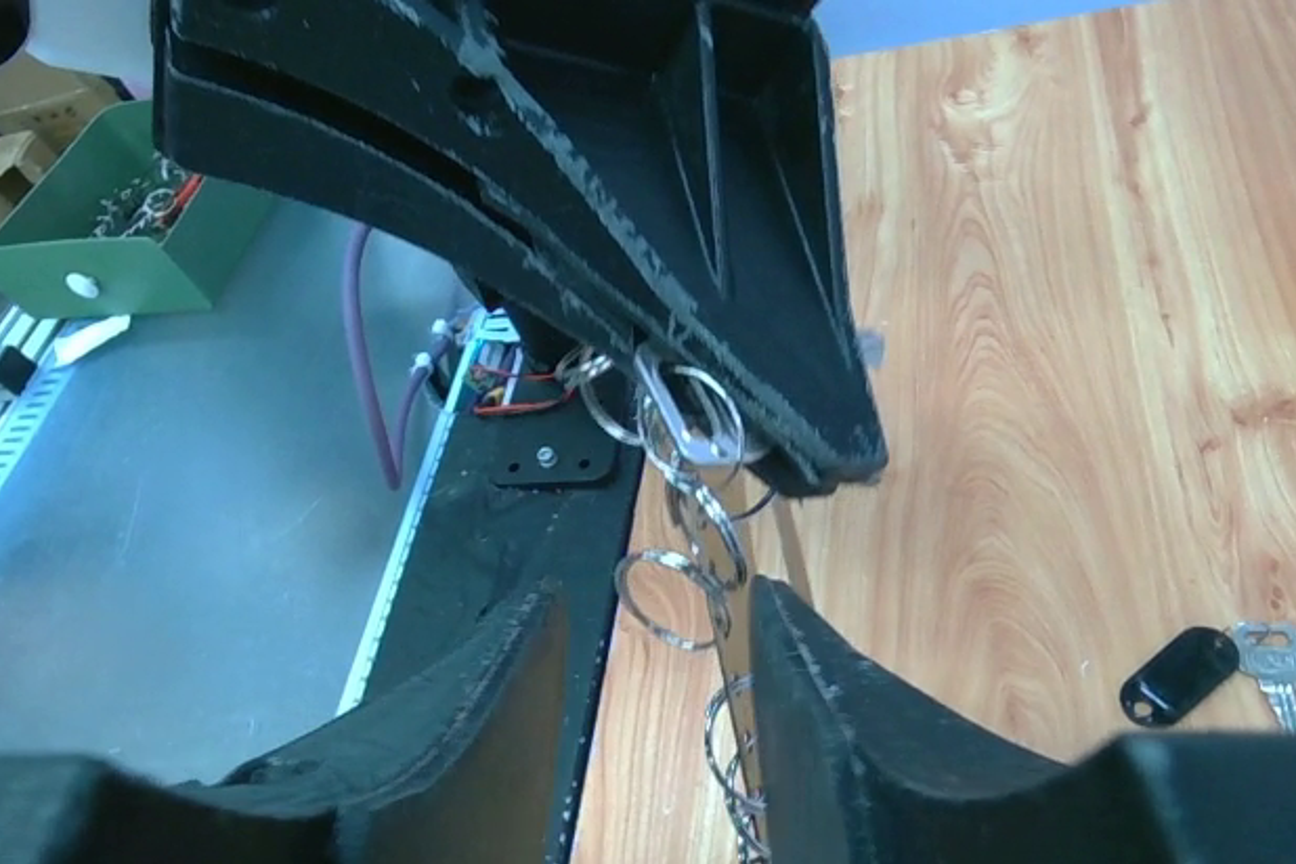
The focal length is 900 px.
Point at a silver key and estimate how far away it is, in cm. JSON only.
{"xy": [1273, 644], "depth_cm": 33.0}
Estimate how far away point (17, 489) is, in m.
0.603
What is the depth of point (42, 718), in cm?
48.2
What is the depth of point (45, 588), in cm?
53.9
